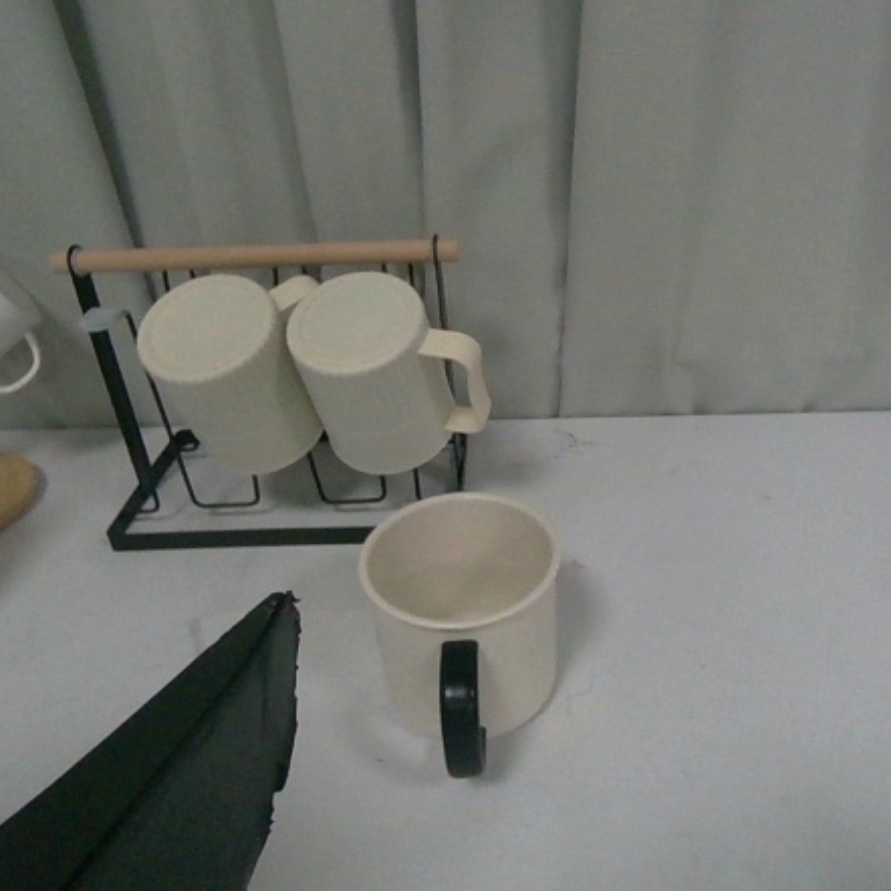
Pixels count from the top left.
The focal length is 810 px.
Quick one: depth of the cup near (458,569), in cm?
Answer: 43.2 cm.
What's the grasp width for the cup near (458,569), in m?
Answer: 0.082 m.
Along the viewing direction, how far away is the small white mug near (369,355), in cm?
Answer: 41.1 cm.
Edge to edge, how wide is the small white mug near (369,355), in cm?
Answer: 8.7 cm.
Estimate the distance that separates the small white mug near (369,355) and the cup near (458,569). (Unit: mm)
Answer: 123 mm.
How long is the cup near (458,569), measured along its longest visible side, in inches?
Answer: 4.6 in.
